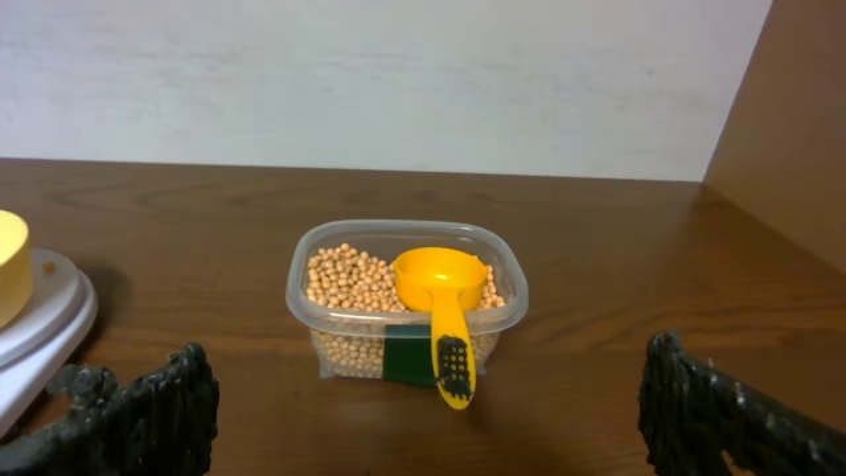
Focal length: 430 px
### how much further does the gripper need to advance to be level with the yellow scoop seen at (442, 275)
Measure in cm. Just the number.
20.5

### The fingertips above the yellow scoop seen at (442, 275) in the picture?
no

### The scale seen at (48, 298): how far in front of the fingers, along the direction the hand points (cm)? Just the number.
18.0

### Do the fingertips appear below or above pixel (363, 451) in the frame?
above

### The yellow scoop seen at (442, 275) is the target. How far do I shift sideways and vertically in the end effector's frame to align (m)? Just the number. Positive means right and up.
[0.016, -0.087]

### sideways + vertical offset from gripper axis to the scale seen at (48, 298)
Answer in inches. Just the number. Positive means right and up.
[-10.3, -3.6]

